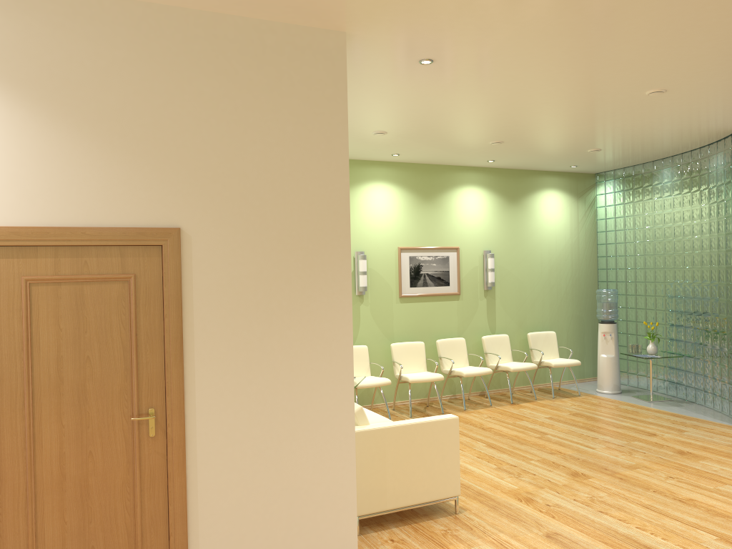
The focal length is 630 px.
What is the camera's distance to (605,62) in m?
4.66

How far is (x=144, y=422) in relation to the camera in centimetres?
345

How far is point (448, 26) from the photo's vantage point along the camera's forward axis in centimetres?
390

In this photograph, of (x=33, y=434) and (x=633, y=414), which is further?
(x=633, y=414)

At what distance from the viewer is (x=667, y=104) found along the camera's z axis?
5907 millimetres

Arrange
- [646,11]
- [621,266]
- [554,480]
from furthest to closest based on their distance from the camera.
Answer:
[621,266] → [554,480] → [646,11]

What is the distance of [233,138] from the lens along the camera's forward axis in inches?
144

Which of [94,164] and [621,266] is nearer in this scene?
[94,164]

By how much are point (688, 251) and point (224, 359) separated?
7.11 meters

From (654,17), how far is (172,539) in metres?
4.13

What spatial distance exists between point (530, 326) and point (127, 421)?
7.35 meters

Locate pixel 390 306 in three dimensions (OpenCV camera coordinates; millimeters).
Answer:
(338, 436, 8686)

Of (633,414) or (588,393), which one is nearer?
(633,414)

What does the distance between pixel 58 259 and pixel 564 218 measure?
8255 millimetres

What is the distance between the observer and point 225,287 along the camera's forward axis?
363cm

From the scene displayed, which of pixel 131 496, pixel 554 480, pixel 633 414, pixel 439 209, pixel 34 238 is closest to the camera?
pixel 34 238

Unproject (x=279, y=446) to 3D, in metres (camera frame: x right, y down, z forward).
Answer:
(-0.51, 1.02, 3.76)

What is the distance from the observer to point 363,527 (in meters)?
4.59

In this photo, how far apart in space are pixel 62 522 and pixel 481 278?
22.9 feet

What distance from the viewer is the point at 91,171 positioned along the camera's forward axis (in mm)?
3331

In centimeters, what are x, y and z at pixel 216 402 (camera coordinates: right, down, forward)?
(-85, 73, 360)

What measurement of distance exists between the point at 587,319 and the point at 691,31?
670 centimetres

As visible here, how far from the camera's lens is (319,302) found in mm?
3869
